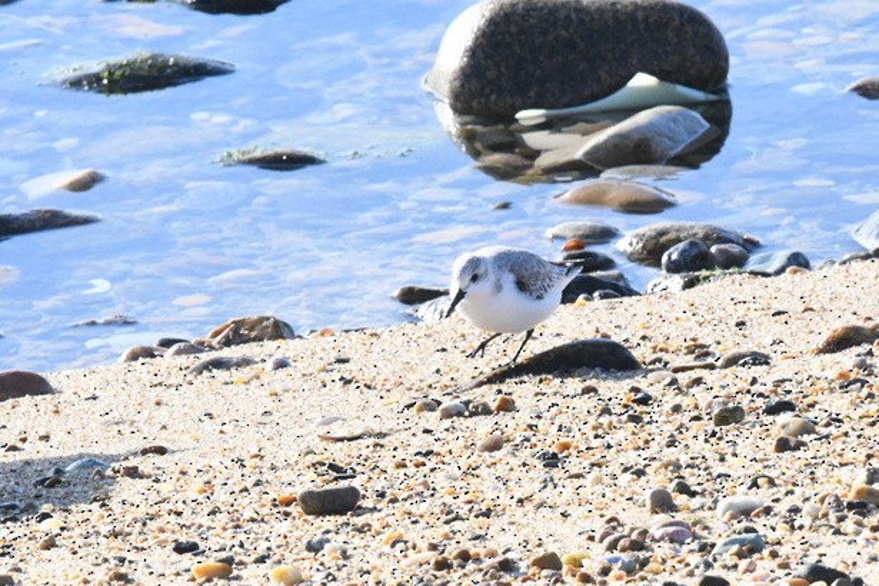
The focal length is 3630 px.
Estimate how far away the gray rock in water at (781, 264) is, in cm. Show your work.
Edges: (745, 269), (809, 260)
True span ≈ 38.7 cm
Span in pixels = √((809 - 745)² + (269 - 260)²) = 65 px
Distance = focal length · true span / span in pixels = 3630 · 38.7 / 65 = 2161.2 cm
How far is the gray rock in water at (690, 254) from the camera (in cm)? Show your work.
Edges: (661, 261), (711, 253)
True span ≈ 31.0 cm
Span in pixels = √((711 - 661)² + (261 - 253)²) = 51 px
Distance = focal length · true span / span in pixels = 3630 · 31.0 / 51 = 2206.5 cm
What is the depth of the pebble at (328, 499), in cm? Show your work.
Edges: (296, 503), (361, 496)
True span ≈ 21.0 cm
Span in pixels = √((361 - 296)² + (503 - 496)²) = 65 px
Distance = focal length · true span / span in pixels = 3630 · 21.0 / 65 = 1172.8 cm
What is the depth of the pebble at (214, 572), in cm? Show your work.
Edges: (191, 573), (232, 568)
True span ≈ 12.3 cm
Span in pixels = √((232 - 191)² + (573 - 568)²) = 41 px
Distance = focal length · true span / span in pixels = 3630 · 12.3 / 41 = 1089.0 cm
